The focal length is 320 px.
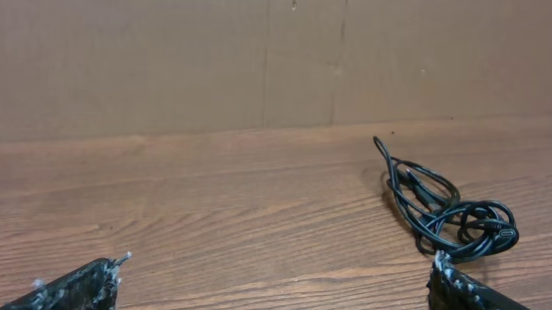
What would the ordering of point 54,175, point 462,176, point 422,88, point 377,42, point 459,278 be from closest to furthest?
point 459,278 < point 54,175 < point 462,176 < point 377,42 < point 422,88

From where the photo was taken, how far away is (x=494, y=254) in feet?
1.163

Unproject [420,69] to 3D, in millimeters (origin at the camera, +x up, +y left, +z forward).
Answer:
(179, -304, 679)

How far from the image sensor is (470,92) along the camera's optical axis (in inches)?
28.93

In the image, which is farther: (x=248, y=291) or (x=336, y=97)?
(x=336, y=97)

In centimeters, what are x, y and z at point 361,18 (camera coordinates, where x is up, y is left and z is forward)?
(25.2, -15.7, 60.2)

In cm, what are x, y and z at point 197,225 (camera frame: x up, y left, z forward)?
(-8.3, 9.1, 37.6)

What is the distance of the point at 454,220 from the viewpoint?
401 mm

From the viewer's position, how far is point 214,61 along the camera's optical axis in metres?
0.572

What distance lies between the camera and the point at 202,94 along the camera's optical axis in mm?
591

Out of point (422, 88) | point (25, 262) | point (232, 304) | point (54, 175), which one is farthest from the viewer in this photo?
point (422, 88)

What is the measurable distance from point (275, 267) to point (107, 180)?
27.8 centimetres

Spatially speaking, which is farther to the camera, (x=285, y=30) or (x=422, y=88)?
(x=422, y=88)

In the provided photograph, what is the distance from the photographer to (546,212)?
43.0 centimetres

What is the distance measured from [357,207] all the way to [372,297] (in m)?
0.141

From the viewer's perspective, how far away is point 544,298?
0.303 meters

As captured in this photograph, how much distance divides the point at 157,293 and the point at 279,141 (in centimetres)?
35.9

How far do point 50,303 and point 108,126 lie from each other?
1.872ft

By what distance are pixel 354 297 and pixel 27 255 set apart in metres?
0.328

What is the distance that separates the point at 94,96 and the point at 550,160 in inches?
31.83

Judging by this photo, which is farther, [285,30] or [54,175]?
[285,30]

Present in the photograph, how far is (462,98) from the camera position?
29.05 inches

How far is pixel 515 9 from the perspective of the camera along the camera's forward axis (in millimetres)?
672
